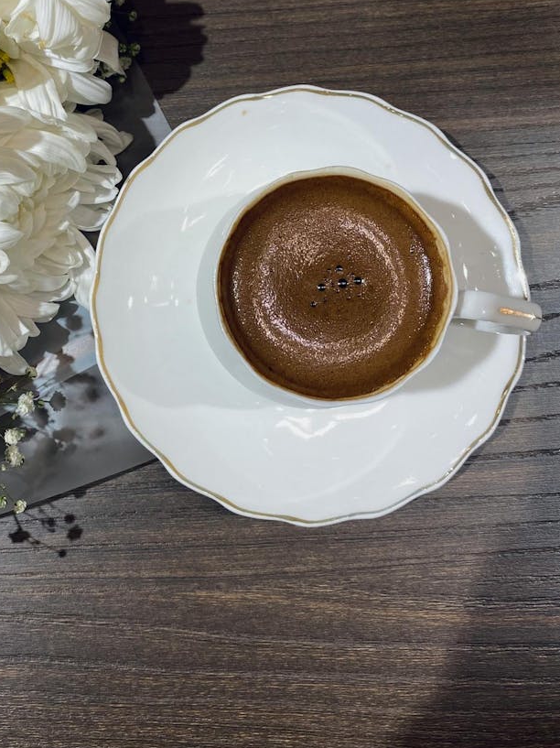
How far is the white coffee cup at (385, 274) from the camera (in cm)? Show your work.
Opposite edges: (217, 311), (541, 311)
Real size ≈ 8.6 cm
Apparent size = 541 - 217 = 324 px
Focal length ≈ 1460 px
Depth = focal length · real size / apparent size = 1460 · 8.6 / 324 = 38.8 cm
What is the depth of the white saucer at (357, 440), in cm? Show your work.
Opposite edges: (90, 306), (536, 306)
Real size ≈ 12.4 cm
Apparent size = 536 - 90 = 446 px
Depth = focal length · real size / apparent size = 1460 · 12.4 / 446 = 40.6 cm
